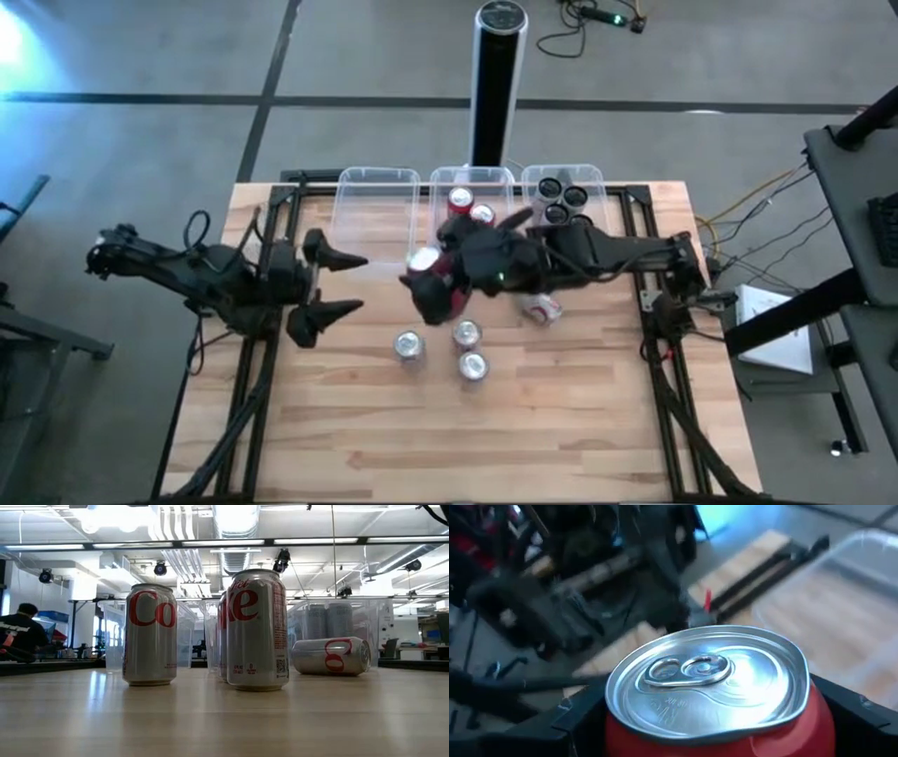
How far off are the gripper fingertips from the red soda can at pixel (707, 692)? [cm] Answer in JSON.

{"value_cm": 3.4}

